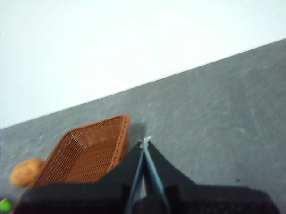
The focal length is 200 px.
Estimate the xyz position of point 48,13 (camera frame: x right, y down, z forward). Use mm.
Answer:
(-332, -317, 689)

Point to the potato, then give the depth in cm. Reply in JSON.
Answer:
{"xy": [26, 171], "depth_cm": 48.7}

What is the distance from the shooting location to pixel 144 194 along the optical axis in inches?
11.89

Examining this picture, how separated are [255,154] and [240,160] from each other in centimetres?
2.6

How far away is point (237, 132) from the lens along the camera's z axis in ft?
1.335

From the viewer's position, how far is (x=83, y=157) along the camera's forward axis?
0.517 m

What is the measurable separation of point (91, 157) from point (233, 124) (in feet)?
1.133

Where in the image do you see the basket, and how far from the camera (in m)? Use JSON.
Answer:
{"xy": [87, 154], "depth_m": 0.523}

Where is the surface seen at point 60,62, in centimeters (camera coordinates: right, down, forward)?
(-33.1, -16.9, 77.9)

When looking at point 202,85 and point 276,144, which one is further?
point 202,85

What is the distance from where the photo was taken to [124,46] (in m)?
0.731

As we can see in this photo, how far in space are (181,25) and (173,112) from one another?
1.056 ft

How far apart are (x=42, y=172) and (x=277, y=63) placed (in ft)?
2.166

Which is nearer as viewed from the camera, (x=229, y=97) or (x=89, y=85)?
(x=229, y=97)

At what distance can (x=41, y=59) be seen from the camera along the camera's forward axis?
0.776 meters

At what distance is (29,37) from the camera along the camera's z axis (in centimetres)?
73.5

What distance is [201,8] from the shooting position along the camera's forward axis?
25.55 inches

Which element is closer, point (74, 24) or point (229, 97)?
point (229, 97)

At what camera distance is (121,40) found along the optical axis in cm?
72.0
